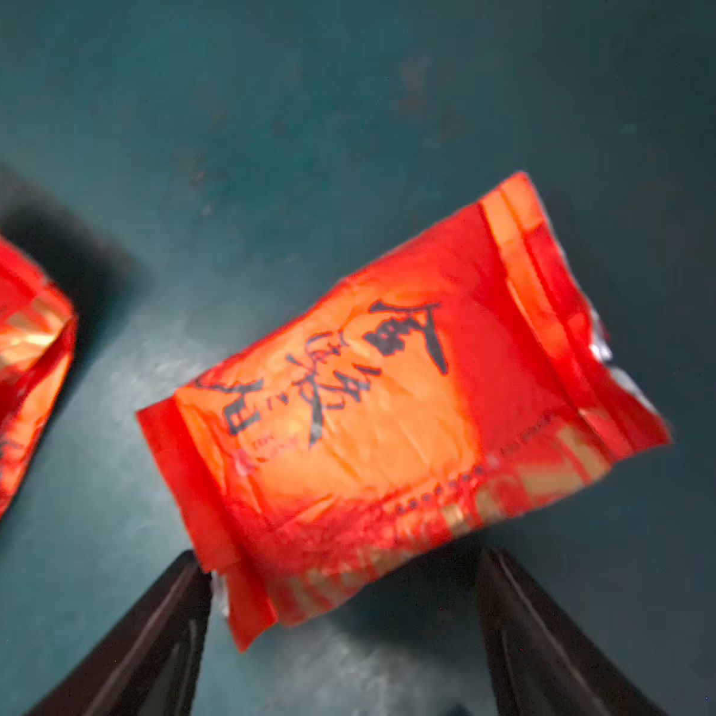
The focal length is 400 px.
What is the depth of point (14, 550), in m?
0.12
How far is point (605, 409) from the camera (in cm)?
7.5
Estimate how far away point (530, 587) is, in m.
0.08
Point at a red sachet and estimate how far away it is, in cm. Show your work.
Pixel: (351, 416)
Endpoints: (189, 531), (592, 308)
Span in the image = √((592 − 189)² + (531 − 308)²) = 461 px
Actual span ≈ 9.1 cm
Distance = focal length × actual span ÷ span in the image = 400 × 9.1 ÷ 461 = 7.9 cm
